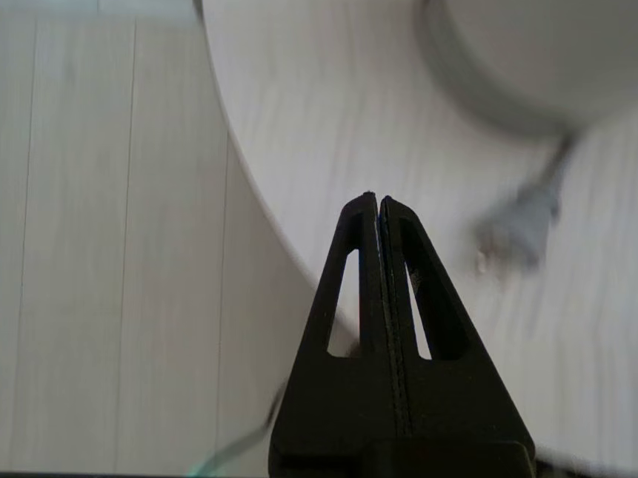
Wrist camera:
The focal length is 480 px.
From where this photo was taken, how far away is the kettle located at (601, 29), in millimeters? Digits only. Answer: 168
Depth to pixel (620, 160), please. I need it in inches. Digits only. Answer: 11.0
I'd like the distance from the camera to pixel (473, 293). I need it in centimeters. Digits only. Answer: 26.8
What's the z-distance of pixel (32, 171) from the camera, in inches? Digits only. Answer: 39.7
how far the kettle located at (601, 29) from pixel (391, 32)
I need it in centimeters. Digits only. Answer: 12.5
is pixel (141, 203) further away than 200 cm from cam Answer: No.
